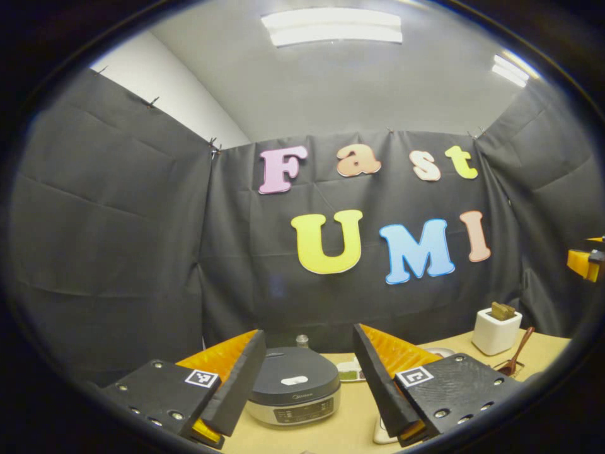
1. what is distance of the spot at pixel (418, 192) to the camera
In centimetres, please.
Roughly 101.7 centimetres from the viewpoint.
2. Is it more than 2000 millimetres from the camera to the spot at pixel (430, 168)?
No.
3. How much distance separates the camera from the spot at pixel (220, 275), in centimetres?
About 106.0 centimetres.
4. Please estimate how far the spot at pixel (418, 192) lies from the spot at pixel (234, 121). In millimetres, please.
Close to 3828 millimetres.
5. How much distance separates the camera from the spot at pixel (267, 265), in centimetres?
Roughly 105.1 centimetres from the viewpoint.
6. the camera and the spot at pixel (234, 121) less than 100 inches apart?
No.
